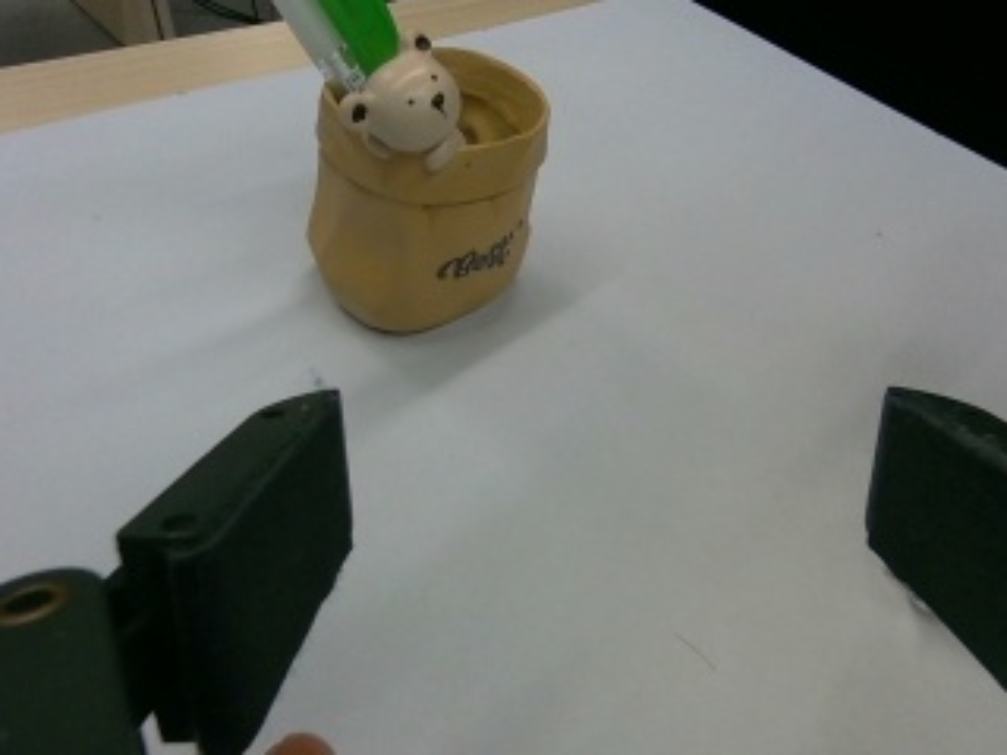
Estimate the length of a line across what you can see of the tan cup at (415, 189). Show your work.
Actual size ≈ 7.2 cm
Edges: (319, 181), (529, 199)
Apparent size = √((529 - 319)² + (199 - 181)²) = 211 px
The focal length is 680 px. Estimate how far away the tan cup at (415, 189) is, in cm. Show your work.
Depth = focal length × actual size / apparent size = 680 × 7.2 / 211 = 23.2 cm
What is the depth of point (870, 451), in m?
0.263
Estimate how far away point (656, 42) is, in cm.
48.3
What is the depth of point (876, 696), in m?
0.200
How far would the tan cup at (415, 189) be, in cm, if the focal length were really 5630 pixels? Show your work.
Depth = focal length × actual size / apparent size = 5630 × 7.2 / 211 = 192.1 cm
